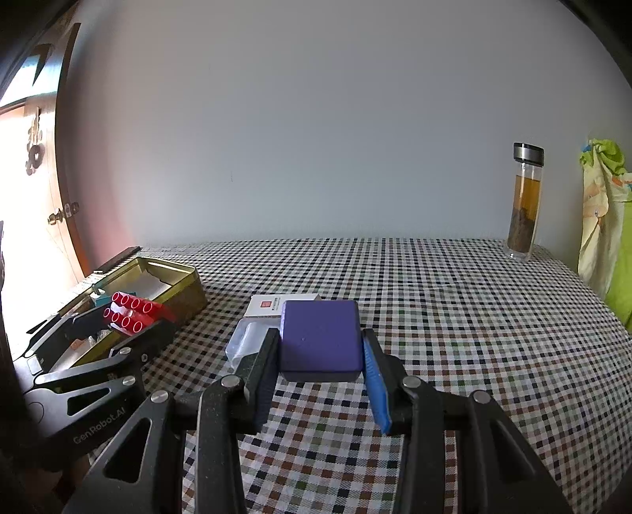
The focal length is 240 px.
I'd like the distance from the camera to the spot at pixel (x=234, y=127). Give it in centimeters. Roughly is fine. Depth: 42 centimeters.
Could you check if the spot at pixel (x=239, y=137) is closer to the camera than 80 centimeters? Yep.
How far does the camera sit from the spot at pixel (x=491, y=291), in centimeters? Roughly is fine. The spot at pixel (x=491, y=291) sits about 27 centimeters away.
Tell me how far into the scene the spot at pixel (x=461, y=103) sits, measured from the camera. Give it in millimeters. That's 315 millimeters.
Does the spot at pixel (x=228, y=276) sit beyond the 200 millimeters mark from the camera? Yep.
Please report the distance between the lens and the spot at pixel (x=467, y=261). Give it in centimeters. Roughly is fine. Maybe 35 centimeters.
